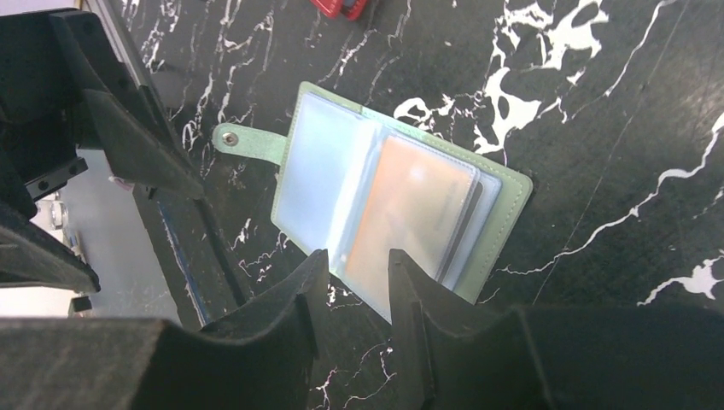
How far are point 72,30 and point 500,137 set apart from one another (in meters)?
0.232

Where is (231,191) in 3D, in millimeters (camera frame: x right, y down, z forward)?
(-114, -15, 323)

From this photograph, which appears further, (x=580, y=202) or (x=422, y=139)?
(x=422, y=139)

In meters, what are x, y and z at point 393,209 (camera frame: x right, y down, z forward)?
(0.016, 0.000, 0.192)

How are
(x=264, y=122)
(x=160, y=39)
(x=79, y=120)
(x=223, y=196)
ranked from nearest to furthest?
(x=79, y=120)
(x=264, y=122)
(x=223, y=196)
(x=160, y=39)

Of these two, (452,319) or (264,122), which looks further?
(264,122)

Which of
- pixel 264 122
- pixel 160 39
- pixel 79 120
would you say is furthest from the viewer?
pixel 160 39

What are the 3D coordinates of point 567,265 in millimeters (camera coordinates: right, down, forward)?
(83, 23, 148)

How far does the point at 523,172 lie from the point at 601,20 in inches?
2.42

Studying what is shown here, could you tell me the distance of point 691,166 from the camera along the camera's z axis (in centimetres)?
12.1

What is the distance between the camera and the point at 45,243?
161 mm

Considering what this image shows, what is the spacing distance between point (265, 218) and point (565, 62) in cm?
22.2

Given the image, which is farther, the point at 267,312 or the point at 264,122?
the point at 264,122

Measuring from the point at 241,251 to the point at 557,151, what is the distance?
0.257 metres

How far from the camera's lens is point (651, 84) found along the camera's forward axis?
126 millimetres

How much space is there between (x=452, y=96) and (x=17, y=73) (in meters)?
0.224

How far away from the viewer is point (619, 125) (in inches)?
5.25

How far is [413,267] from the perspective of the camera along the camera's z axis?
11.8cm

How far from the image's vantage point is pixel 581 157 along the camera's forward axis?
0.142 metres

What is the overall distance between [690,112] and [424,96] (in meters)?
0.104

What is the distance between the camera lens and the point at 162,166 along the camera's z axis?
23.3cm

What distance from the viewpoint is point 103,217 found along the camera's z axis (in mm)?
609

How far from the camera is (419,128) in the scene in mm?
190
